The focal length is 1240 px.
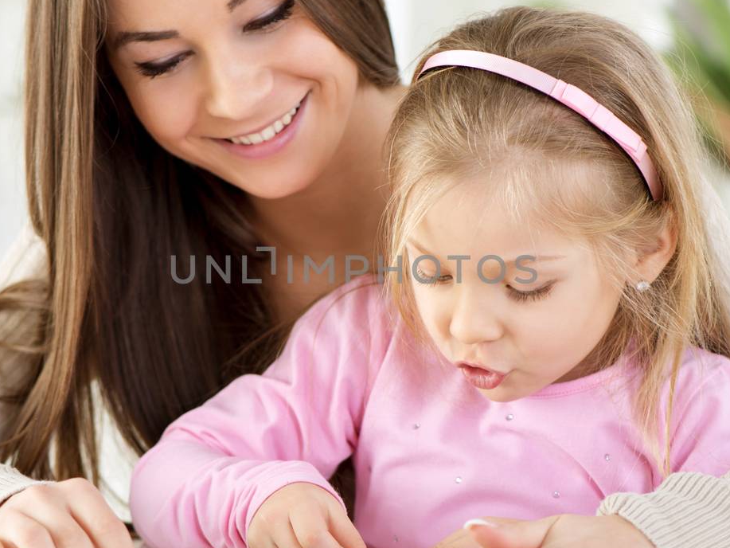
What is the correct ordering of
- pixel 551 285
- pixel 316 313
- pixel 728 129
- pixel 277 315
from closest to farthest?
pixel 551 285 < pixel 316 313 < pixel 277 315 < pixel 728 129

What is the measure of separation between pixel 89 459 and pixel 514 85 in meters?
0.68

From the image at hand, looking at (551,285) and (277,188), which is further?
(277,188)

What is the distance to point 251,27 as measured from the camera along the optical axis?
4.13 ft

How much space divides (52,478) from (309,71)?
537 mm

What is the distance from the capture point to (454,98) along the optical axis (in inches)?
42.8

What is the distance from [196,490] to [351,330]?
0.25m

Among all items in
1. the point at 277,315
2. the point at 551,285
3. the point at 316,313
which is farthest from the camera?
the point at 277,315

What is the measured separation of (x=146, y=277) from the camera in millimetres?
1423

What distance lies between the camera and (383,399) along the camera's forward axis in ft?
3.93

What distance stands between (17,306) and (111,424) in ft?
0.69

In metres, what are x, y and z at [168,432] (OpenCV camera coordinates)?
(-0.19, 0.15, 1.19)

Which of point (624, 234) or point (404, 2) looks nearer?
point (624, 234)

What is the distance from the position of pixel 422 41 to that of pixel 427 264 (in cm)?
201

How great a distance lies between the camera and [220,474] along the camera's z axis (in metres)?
1.06

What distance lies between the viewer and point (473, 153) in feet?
3.43

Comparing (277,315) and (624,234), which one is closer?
(624,234)

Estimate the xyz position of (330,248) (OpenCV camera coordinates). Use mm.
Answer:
(-43, -32, 1557)

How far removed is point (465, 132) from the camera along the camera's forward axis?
1057mm

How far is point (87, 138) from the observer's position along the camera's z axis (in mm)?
1286

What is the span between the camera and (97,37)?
4.14ft

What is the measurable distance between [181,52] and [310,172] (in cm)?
20

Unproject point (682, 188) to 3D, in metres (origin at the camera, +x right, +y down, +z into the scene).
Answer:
(0.28, -0.07, 1.09)
